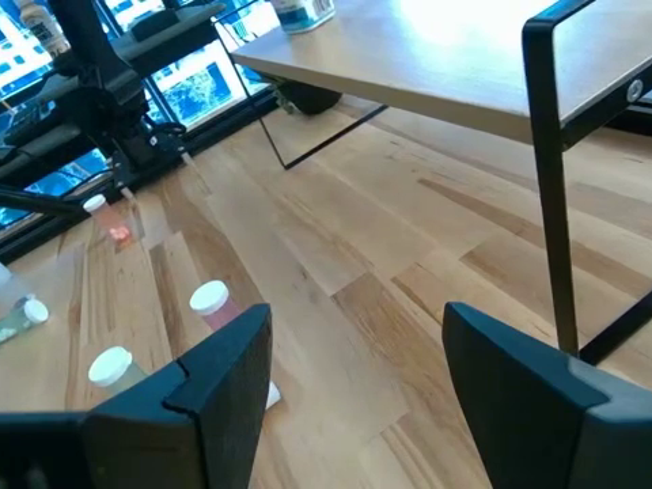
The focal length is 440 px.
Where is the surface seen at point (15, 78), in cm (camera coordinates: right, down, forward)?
(-172.8, -92.6, 240.6)

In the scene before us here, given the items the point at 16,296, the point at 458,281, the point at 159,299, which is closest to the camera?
the point at 458,281

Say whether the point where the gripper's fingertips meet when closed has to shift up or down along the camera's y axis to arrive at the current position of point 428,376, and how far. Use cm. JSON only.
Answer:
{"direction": "down", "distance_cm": 6.0}

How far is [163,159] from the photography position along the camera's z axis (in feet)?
2.303

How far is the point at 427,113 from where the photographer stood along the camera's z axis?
0.204 m

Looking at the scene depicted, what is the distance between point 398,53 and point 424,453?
222 mm

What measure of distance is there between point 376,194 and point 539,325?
0.212 m

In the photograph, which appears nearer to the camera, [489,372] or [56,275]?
[489,372]

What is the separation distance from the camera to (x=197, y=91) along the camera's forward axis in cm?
222.4

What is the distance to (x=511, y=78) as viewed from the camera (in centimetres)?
18.0

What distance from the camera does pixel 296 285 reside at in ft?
1.222

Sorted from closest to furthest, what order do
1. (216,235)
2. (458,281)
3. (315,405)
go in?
1. (315,405)
2. (458,281)
3. (216,235)

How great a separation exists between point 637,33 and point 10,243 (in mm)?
807

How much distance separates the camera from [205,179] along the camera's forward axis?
62.3 cm

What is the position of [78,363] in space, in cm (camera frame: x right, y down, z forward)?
(-22.9, 11.0, 40.2)

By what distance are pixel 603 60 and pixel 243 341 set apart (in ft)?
0.554

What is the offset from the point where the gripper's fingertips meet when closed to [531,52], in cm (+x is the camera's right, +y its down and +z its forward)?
(5.2, -7.6, 2.3)

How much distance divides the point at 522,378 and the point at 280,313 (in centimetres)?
29.1

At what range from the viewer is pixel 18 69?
94.31 inches

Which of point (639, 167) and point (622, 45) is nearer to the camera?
point (622, 45)

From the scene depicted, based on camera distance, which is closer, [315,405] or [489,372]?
[489,372]

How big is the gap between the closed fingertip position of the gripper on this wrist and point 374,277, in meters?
0.238

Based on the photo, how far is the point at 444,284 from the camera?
0.312 m

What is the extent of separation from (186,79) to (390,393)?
224.6 centimetres

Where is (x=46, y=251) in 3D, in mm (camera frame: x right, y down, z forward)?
(-415, 11, 645)

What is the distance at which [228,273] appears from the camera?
1.385 ft

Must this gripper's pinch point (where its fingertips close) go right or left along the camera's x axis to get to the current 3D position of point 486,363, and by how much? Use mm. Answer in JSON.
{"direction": "right", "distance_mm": 21}
